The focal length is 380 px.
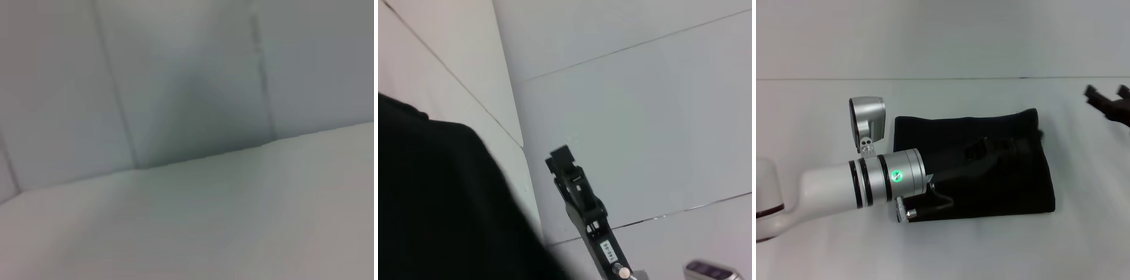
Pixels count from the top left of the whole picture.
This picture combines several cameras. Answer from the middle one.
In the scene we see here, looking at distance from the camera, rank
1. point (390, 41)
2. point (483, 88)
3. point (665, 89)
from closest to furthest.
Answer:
point (390, 41)
point (483, 88)
point (665, 89)

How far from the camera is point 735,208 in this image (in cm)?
66.2

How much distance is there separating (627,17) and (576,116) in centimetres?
23.5

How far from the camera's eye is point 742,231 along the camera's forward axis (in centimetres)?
65.1

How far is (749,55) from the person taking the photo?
725 millimetres

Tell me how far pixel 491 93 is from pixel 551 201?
0.237 m

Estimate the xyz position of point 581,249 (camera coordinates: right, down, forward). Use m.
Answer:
(0.030, 0.203, 0.701)

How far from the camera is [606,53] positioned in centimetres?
77.3

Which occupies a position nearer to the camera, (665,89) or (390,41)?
(390,41)

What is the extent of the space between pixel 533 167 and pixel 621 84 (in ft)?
0.787

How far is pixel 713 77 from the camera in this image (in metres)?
0.726

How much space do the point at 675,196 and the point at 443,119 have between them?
45.3 cm

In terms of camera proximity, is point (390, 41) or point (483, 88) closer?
point (390, 41)

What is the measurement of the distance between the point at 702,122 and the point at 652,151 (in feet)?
0.347

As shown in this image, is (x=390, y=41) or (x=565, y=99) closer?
(x=390, y=41)

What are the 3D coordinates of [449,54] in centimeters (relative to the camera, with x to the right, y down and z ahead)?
(-14.5, -10.9, 47.9)

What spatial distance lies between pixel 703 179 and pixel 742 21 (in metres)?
0.320

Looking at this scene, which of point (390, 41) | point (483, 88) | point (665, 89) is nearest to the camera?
point (390, 41)

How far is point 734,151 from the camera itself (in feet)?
2.252

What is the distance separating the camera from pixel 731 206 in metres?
0.664

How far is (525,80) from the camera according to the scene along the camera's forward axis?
790mm

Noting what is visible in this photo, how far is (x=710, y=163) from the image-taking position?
688 mm

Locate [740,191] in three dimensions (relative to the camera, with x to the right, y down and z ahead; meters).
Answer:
(0.307, 0.091, 0.668)
